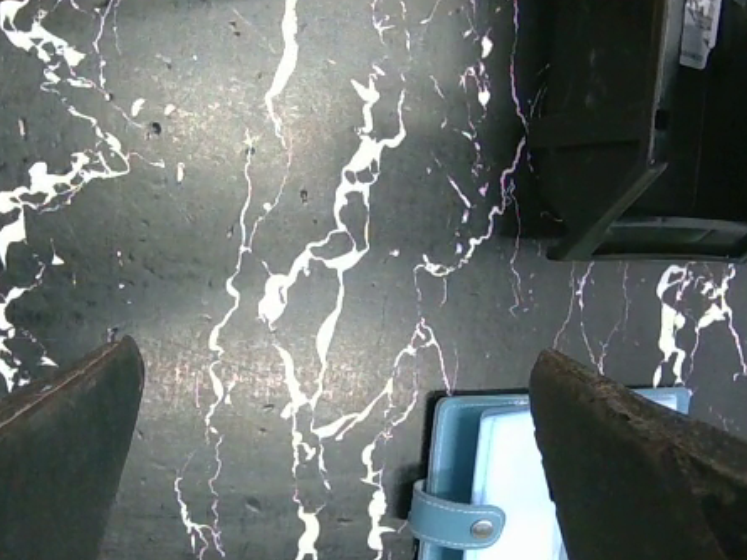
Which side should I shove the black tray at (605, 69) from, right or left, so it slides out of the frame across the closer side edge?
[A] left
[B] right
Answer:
[A] left
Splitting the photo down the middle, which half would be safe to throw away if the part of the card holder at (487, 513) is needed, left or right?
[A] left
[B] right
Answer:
[A] left
